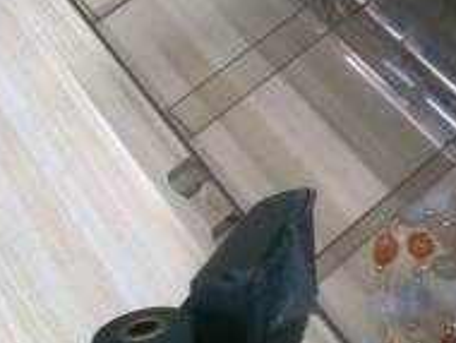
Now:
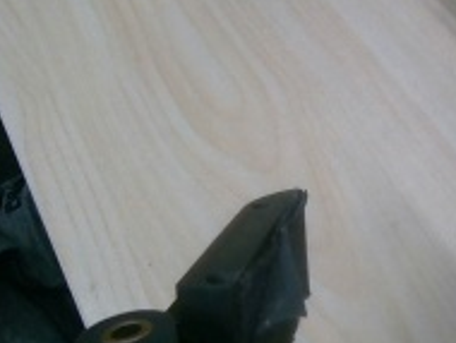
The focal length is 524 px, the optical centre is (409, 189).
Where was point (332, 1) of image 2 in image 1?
[101, 249]
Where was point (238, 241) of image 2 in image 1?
on the gripper
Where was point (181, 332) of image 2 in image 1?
on the gripper
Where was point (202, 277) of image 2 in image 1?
on the gripper
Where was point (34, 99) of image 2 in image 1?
out of view
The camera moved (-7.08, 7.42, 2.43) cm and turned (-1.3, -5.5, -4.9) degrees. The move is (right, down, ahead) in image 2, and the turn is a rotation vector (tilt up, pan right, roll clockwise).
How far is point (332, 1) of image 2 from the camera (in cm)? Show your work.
Match in image 1: (101, 249)
Lens distortion: small
Corrected for the turn = (101, 249) rotated by (1.3, 5.5, 4.9) degrees = (162, 211)
Parallax in y = 211 - 1 = 210 px
Pixels from centre = 211 - 189 = 22 px
Depth = (focal length * move down - pixels from centre * move ahead) / parallax = (524 * 7.42 - 22 * 2.43) / 210 = (3888.08 - 53.46) / 210 = 3834.62 / 210 = 18.3 cm
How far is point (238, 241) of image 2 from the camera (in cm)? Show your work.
Match in image 1: it moves with the camera, so can't triangulate
Depth ~ 7.8 cm
